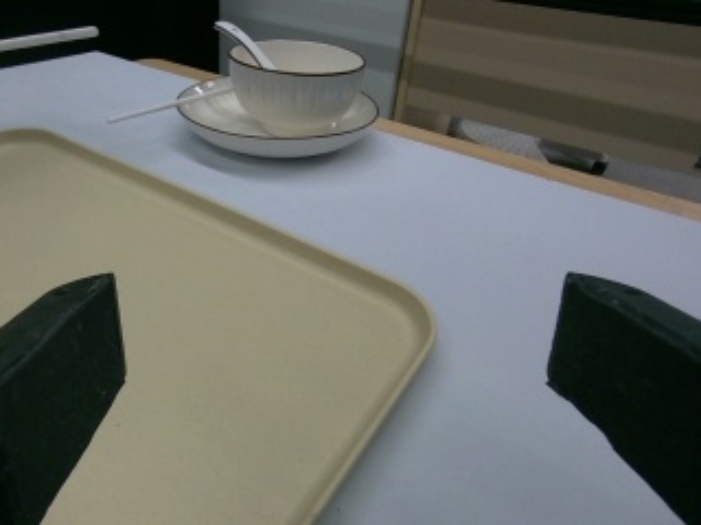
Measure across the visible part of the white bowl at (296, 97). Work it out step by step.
Physical size ≈ 9.9 cm
Edge pixels: (235, 86), (358, 86)
Apparent size = 358 - 235 = 123 px
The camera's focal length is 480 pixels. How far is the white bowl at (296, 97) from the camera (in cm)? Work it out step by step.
Distance from the camera = focal length * physical size / apparent size = 480 * 9.9 / 123 = 38.6 cm
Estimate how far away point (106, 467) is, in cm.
17.3
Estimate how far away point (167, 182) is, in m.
0.32
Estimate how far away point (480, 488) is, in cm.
17.5
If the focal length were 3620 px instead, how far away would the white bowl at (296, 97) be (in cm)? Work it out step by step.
Distance from the camera = focal length * physical size / apparent size = 3620 * 9.9 / 123 = 291.4 cm
